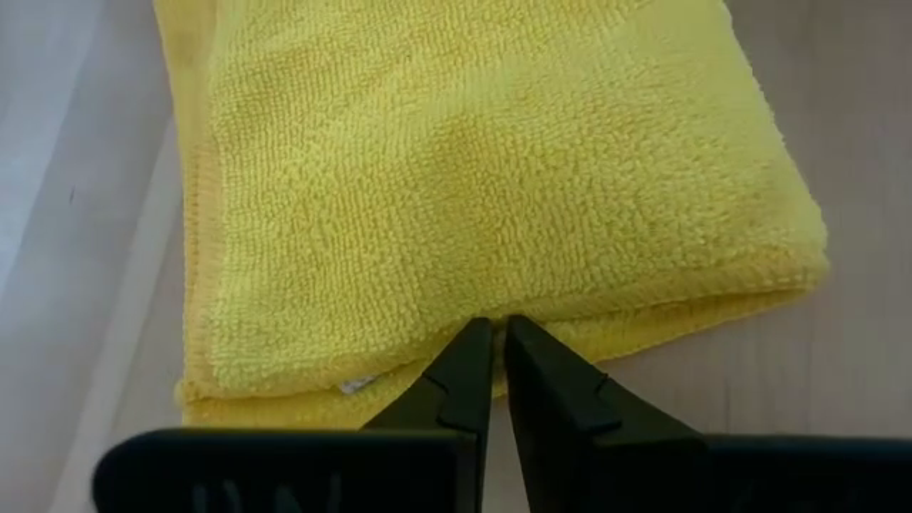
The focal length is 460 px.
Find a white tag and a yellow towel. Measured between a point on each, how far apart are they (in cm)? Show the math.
White tag: pixel (349, 386), depth ≈ 11.2 cm
Yellow towel: pixel (466, 158), depth ≈ 11.1 cm
Difference across the image ≈ 6.2 cm
Depth difference = 11.2 − 11.1 = 0.1 cm
Total distance = √(difference across the image² + depth difference²) = √(6.2² + 0.1²) = 6.2 cm
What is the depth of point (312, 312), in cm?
11.3
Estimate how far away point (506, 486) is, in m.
0.100
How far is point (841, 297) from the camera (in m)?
0.091
